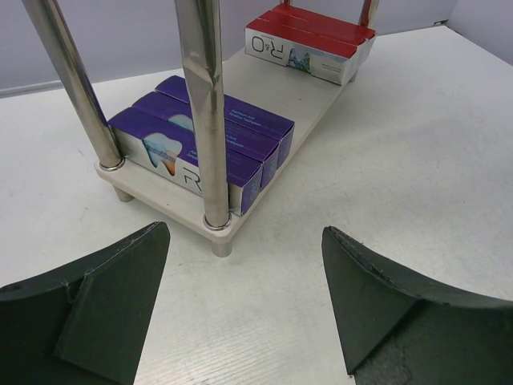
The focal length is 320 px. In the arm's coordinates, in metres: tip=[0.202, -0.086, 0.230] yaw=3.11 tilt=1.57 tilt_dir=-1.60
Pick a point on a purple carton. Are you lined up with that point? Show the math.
Purple carton: pixel (152, 142)
Spot straight below the gripper: (242, 349)
Error right in the picture: about -0.106 m
Error up in the picture: about 0.178 m
Picture right, in the arm's axes = (cos(yaw), sin(yaw)) = (cos(3.11), sin(3.11)) = (-1.000, 0.032)
Picture up, in the arm's axes = (-sin(yaw), cos(yaw)) = (-0.032, -1.000)
Move = error right * picture right + error up * picture up = -0.106 * (-1.000, 0.032) + 0.178 * (-0.032, -1.000) = (0.100, -0.181) m
Target = tip + move = (0.202, -0.086) + (0.100, -0.181) = (0.302, -0.267) m
Length of the move = sqrt(0.100^2 + (-0.181)^2) = 0.207 m
Lined up (within 0.02 m)? 0.207 >= 0.02, so no
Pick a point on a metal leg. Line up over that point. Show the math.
Metal leg: pixel (45, 14)
Spot straight below the gripper: (242, 349)
Error right in the picture: about -0.163 m
Error up in the picture: about 0.180 m
Picture right, in the arm's axes = (cos(yaw), sin(yaw)) = (cos(3.11), sin(3.11)) = (-1.000, 0.032)
Picture up, in the arm's axes = (-sin(yaw), cos(yaw)) = (-0.032, -1.000)
Move = error right * picture right + error up * picture up = -0.163 * (-1.000, 0.032) + 0.180 * (-0.032, -1.000) = (0.157, -0.185) m
Target = tip + move = (0.202, -0.086) + (0.157, -0.185) = (0.359, -0.271) m
Length of the move = sqrt(0.157^2 + (-0.185)^2) = 0.243 m
Lined up before the move (within 0.02 m)? 0.243 >= 0.02, so no
